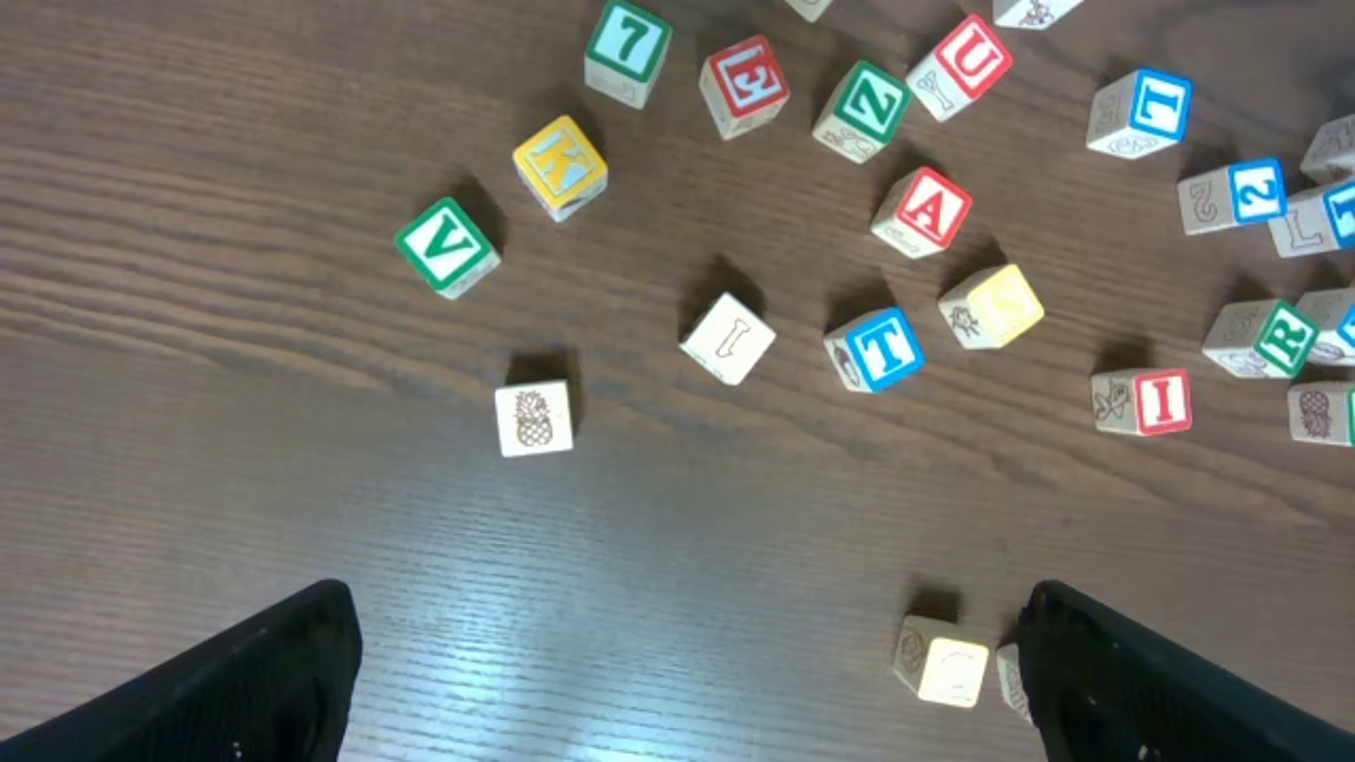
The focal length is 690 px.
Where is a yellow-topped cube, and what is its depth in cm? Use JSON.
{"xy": [562, 168], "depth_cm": 29.3}
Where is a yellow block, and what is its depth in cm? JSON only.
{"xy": [1008, 310], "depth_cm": 32.3}
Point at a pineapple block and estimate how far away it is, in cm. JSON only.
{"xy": [534, 420], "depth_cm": 29.4}
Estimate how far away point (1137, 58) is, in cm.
36.1
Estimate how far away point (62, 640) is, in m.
0.299
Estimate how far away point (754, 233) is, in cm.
33.6
